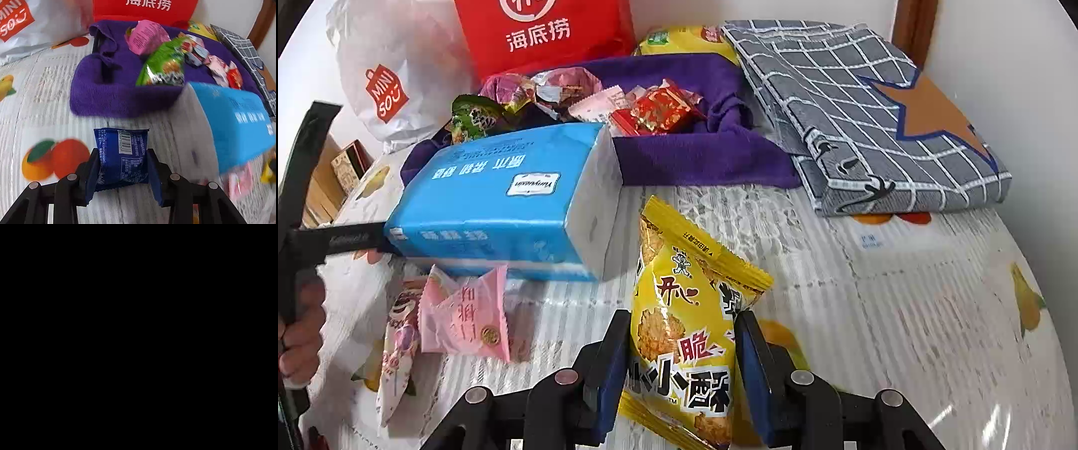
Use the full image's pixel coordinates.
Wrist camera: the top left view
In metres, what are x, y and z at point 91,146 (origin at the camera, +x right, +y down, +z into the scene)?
(-0.046, 0.034, 0.125)

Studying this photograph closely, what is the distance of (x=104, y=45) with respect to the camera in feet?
0.66

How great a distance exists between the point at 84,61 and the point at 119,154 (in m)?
0.11

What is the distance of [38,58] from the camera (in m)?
0.19

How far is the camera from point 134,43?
15.8cm

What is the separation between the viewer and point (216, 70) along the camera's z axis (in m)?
0.20

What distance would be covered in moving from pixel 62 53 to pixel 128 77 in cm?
14.2

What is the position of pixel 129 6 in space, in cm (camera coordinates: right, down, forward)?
(-0.9, -22.2, 21.1)

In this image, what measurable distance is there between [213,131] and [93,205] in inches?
4.75

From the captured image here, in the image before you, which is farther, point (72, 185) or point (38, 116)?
point (38, 116)

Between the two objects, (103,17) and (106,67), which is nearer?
(106,67)

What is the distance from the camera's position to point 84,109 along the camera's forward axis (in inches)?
5.25

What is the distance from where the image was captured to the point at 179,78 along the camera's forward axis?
5.94 inches

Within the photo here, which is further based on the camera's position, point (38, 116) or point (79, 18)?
point (79, 18)

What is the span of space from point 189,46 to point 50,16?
0.25 meters

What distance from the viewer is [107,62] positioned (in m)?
0.16

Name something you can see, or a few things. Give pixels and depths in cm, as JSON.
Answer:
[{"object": "small dark blue foil packet", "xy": [121, 158], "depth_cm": 9.9}]

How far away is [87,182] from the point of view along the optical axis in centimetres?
6.7
